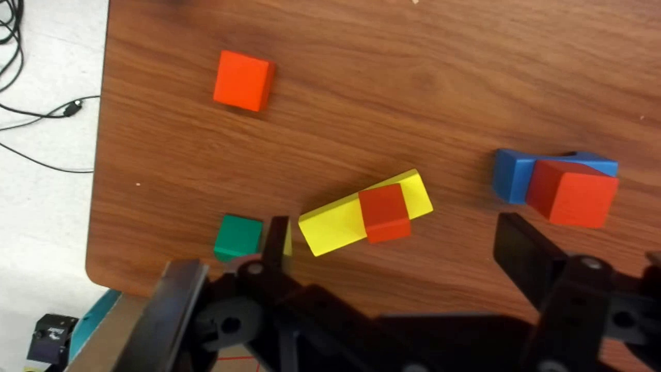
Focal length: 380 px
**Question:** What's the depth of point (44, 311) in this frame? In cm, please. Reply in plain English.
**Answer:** The camera sees point (44, 311) at a depth of 127.1 cm.

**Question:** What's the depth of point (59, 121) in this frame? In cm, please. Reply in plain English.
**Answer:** The camera sees point (59, 121) at a depth of 105.9 cm.

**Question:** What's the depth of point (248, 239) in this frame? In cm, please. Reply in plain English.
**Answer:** The camera sees point (248, 239) at a depth of 28.2 cm.

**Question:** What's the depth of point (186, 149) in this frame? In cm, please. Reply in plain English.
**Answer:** The camera sees point (186, 149) at a depth of 27.8 cm.

